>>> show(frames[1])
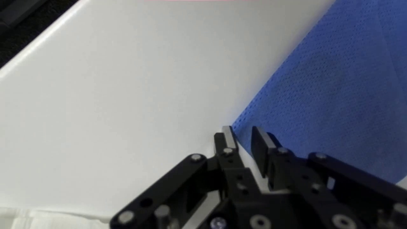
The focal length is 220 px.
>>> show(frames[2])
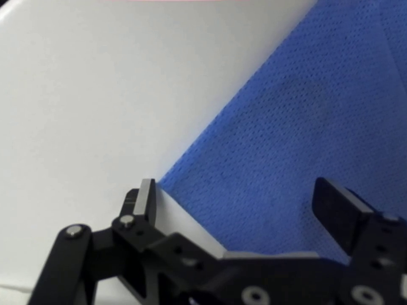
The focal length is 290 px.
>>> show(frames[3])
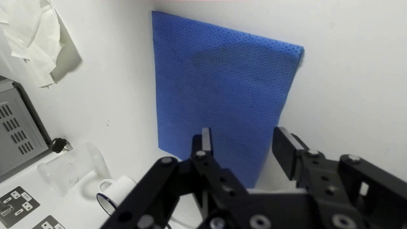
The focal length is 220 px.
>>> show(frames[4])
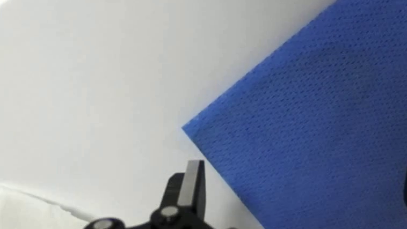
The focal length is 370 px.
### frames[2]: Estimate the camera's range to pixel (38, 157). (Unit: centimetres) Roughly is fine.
12 centimeters

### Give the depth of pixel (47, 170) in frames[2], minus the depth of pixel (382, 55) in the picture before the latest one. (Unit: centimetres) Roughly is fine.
-6 centimeters

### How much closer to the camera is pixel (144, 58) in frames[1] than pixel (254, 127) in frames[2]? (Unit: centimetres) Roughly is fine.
4 centimeters

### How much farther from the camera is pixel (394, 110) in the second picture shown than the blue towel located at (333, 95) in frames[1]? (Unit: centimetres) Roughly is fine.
6 centimeters

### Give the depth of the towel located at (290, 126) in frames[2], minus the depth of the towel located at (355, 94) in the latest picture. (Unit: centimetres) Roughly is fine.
-4 centimeters

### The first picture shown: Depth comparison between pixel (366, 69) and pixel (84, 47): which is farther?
pixel (366, 69)

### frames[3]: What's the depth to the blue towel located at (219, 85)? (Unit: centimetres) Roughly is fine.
29 centimeters

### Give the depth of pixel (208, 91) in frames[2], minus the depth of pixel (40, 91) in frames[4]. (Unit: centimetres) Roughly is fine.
-3 centimeters

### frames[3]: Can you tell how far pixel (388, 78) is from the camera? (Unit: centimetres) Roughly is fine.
19 centimeters

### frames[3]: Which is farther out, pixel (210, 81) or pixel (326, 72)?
pixel (210, 81)

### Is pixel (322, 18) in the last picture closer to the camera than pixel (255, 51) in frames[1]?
no

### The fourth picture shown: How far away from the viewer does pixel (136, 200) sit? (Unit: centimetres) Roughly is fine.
22 centimeters

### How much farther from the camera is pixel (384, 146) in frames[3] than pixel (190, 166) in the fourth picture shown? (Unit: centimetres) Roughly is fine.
6 centimeters

